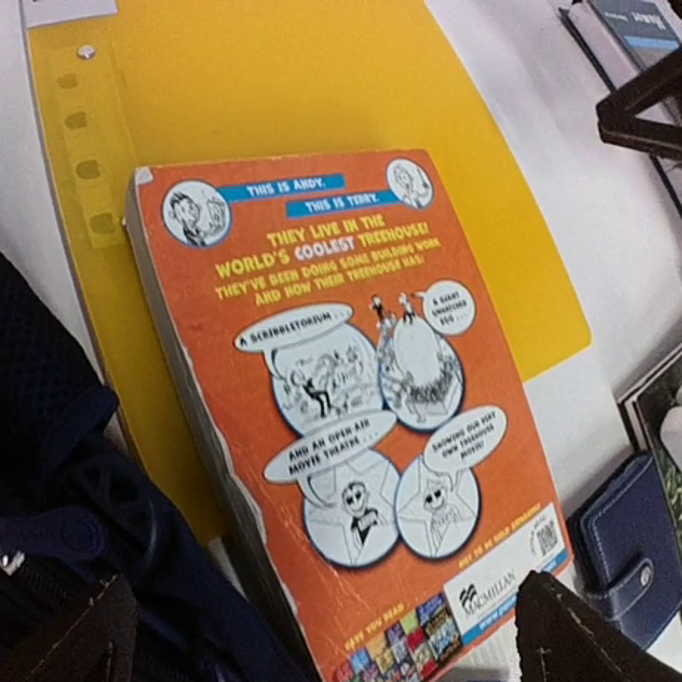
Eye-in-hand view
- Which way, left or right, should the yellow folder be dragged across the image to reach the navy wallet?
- Right
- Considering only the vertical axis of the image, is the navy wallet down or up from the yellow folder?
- Down
